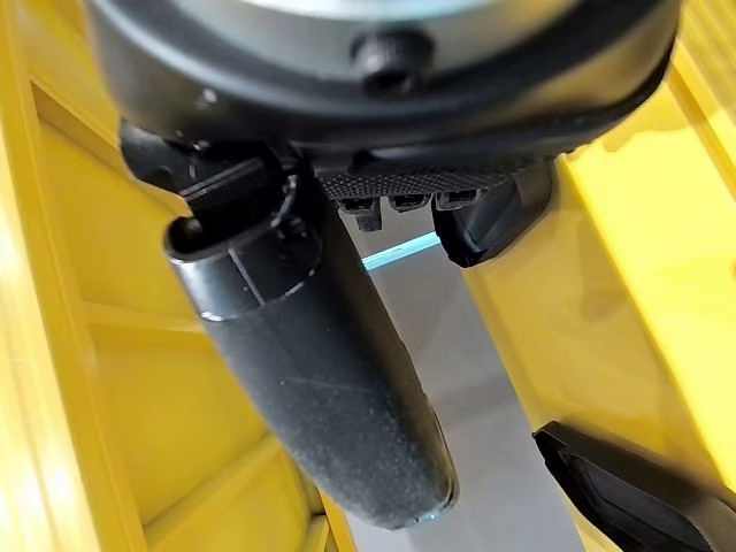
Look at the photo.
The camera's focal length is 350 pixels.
Could you tell me how far apart the surface at (x=215, y=156) and the surface at (x=677, y=137) really are? Answer in a sentence.
distance from the surface at (x=215, y=156) to the surface at (x=677, y=137) is roughly 11.0 inches
Depth estimate for the surface at (x=377, y=124), please. Answer in a sentence.
Seen from the camera, the surface at (x=377, y=124) lies at a depth of 2.2 inches.
What's the distance between the surface at (x=452, y=466) and the surface at (x=519, y=352)? Answer in a sentence.
The estimated distance from the surface at (x=519, y=352) to the surface at (x=452, y=466) is 18.2 inches.
Could you figure out which of the surface at (x=546, y=228) and the surface at (x=519, y=352) is farther away? Answer in a sentence.
For the surface at (x=546, y=228) versus the surface at (x=519, y=352), the deeper object is the surface at (x=519, y=352).
Any idea how far the surface at (x=41, y=194) is from the surface at (x=546, y=228)? Answer in a sentence.
Measured point to point, the surface at (x=41, y=194) and the surface at (x=546, y=228) are 16.4 inches apart.
Can you see whether the surface at (x=41, y=194) or the surface at (x=215, y=156) is farther from the camera? Answer in a sentence.
Between the surface at (x=215, y=156) and the surface at (x=41, y=194), the one that lies farther from the camera is the surface at (x=41, y=194).
Order the surface at (x=452, y=466) and the surface at (x=677, y=137) by distance to the camera: which is closest? Answer in a sentence.
Out of the surface at (x=452, y=466) and the surface at (x=677, y=137), closest to the camera is the surface at (x=452, y=466).
